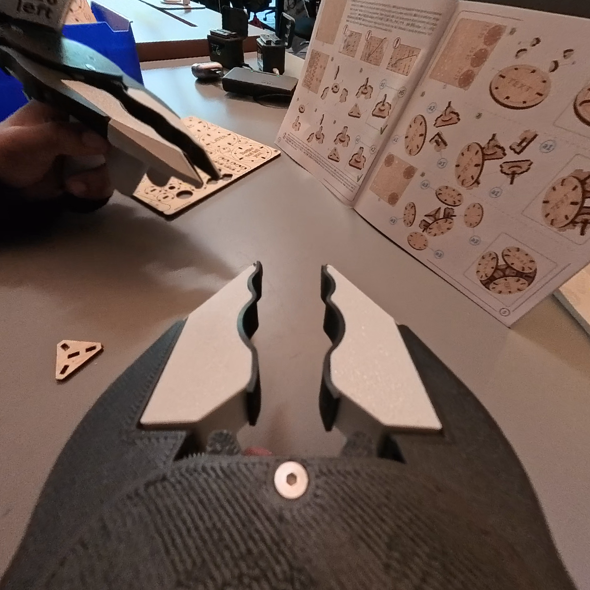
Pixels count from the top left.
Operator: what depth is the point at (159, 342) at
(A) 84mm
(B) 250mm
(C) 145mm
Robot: A
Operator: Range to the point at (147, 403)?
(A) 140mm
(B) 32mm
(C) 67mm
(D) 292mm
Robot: C
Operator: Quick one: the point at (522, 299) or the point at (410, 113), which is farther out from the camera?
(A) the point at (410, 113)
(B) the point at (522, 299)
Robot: A
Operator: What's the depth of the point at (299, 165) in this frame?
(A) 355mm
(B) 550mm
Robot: A
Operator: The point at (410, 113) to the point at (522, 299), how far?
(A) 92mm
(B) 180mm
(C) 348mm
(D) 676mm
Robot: B
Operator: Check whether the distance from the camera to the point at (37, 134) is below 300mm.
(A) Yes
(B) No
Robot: A
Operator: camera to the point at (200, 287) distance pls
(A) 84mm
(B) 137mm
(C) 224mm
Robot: C
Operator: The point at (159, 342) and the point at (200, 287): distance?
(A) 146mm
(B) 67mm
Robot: A
